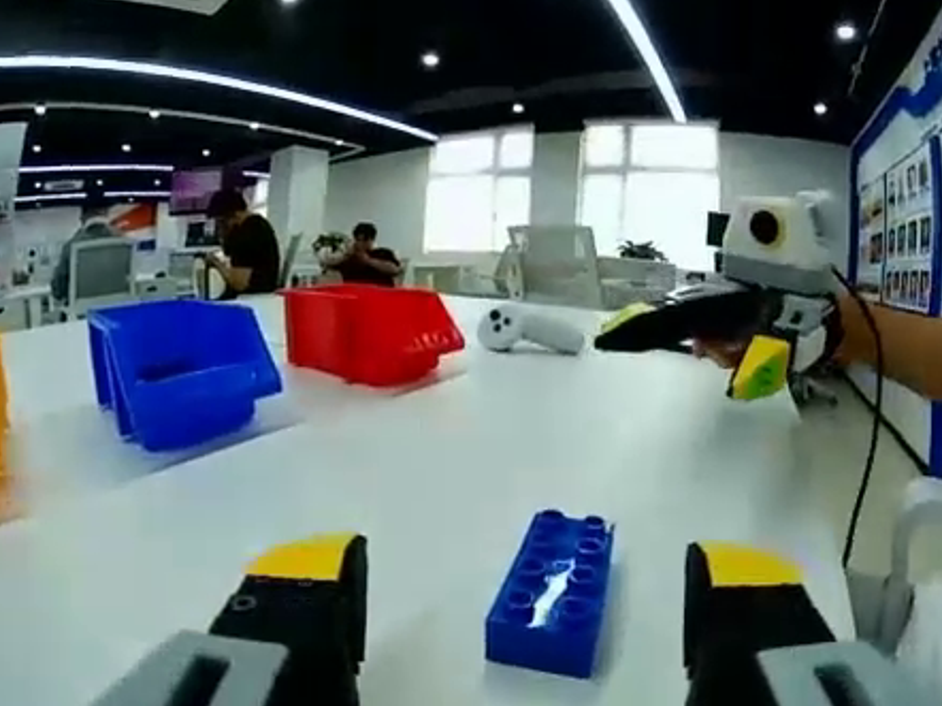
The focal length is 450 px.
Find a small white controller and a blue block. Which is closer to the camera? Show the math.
Small white controller: pixel (529, 329), depth ≈ 55.9 cm
Blue block: pixel (550, 591), depth ≈ 12.1 cm
Comparison: 12.1 < 55.9
Closer: blue block
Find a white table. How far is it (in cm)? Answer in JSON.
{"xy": [437, 472], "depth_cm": 23.8}
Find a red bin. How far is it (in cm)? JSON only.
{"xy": [371, 331], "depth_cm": 36.4}
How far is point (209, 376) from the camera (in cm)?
23.4
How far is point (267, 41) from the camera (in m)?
2.722
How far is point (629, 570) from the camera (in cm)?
15.9
